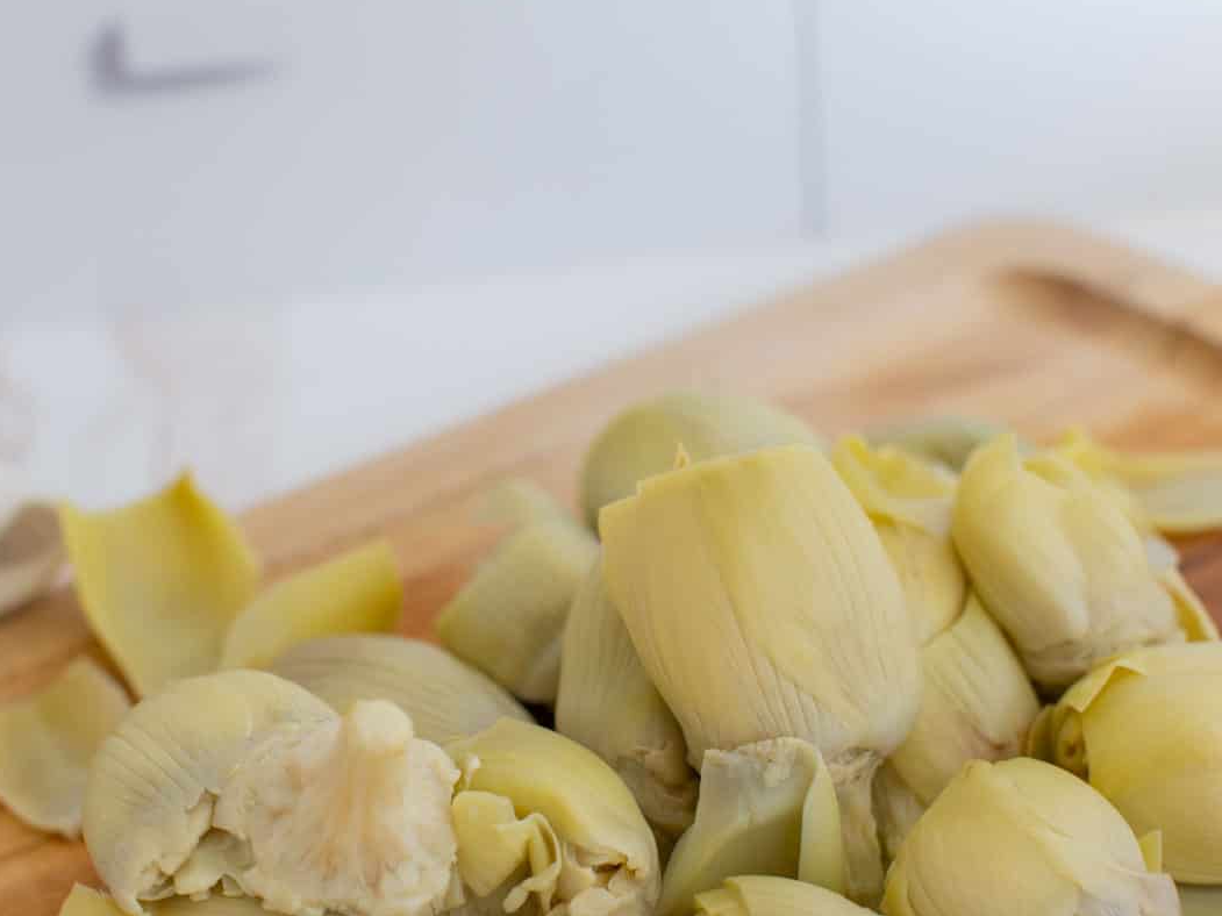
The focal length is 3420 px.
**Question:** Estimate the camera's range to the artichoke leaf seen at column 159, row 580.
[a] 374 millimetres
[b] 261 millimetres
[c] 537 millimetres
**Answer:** [c]

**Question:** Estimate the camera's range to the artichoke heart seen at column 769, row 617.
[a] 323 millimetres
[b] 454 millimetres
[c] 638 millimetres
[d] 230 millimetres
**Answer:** [b]

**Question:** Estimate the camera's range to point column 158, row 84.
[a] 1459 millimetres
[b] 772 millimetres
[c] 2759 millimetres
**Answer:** [b]

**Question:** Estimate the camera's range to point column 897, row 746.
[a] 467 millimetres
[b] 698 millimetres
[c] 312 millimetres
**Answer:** [a]

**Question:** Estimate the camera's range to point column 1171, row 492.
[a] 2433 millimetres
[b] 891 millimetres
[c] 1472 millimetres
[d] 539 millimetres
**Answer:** [d]

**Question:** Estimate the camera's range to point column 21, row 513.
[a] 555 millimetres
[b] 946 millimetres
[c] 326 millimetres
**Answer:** [a]

